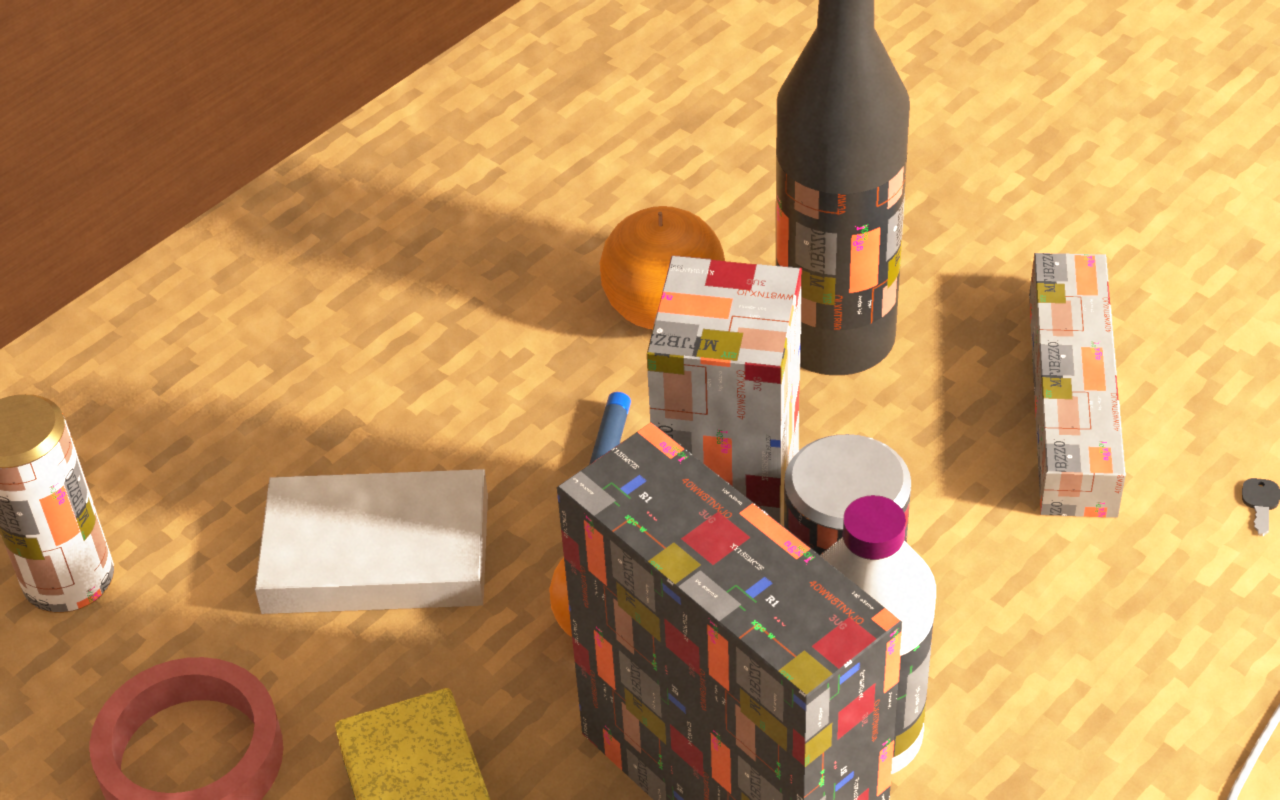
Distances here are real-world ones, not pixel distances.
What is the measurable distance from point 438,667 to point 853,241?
0.343 metres

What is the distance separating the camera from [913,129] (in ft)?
5.057

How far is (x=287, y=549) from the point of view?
1.276 meters

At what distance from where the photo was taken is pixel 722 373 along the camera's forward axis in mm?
1133

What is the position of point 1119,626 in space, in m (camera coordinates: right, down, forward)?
(0.267, 0.126, 1.244)

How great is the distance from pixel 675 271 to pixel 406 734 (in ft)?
0.920

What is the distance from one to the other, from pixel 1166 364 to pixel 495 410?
0.415 m

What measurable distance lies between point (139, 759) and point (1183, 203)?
0.758 m

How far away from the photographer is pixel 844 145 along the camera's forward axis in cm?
124.9

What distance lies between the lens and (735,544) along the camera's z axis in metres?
1.031

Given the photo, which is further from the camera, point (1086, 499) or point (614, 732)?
point (1086, 499)

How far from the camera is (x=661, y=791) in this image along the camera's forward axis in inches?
45.79

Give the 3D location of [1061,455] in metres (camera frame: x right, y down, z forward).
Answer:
(0.242, 0.032, 1.281)

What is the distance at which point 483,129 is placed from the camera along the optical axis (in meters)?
1.560

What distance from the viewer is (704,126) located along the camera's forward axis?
1.553m

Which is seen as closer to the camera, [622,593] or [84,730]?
[622,593]
